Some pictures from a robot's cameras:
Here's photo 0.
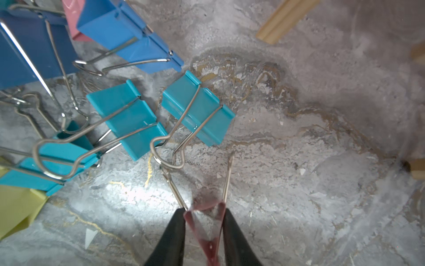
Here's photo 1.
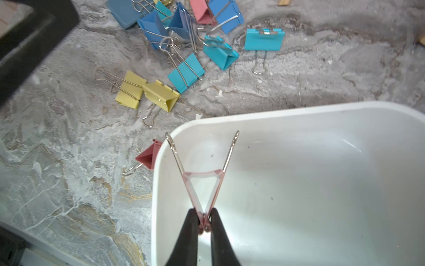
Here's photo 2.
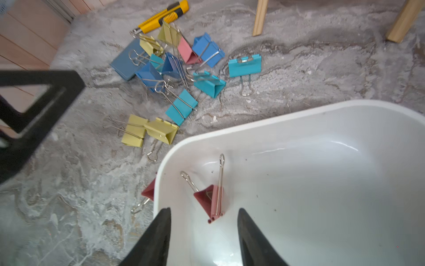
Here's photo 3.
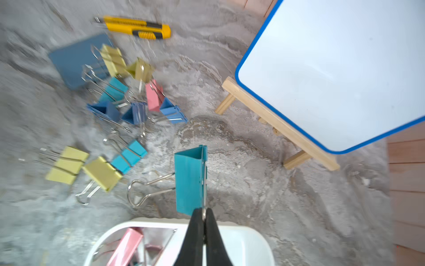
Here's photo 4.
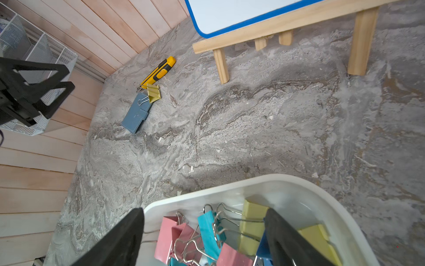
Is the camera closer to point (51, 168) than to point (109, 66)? yes
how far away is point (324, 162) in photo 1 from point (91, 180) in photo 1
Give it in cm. approx 33.9 cm
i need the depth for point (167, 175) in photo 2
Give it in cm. Around 17.5 cm.
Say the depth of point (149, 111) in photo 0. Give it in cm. It's about 11.8 cm away.
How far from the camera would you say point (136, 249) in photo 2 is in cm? Estimated at 6.2 cm.
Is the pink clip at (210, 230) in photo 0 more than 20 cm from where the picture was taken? no
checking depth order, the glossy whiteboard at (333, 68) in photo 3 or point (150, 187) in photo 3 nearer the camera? The glossy whiteboard at (333, 68) in photo 3, by the look of it.
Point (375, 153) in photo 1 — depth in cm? I'd say 16.0 cm.
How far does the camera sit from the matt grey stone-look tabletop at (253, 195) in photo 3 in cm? It's 29.6 cm away.
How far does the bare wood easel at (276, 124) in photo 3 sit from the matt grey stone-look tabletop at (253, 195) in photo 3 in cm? About 14.1 cm, straight-line.
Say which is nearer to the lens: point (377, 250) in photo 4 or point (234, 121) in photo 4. I'd say point (377, 250) in photo 4.
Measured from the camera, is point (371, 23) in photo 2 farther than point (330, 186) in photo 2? yes
